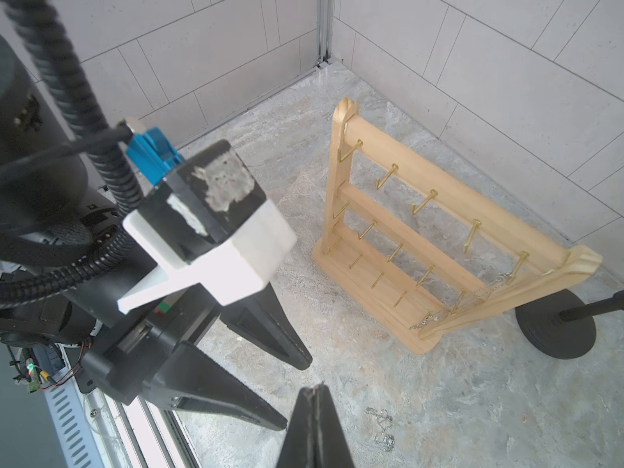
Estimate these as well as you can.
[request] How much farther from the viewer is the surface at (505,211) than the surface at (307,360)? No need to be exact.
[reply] About 0.03 m
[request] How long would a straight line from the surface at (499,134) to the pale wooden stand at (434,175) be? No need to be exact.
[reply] About 0.43 m
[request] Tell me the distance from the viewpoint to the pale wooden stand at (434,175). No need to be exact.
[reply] About 0.22 m
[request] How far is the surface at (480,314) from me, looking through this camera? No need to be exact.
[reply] About 0.27 m
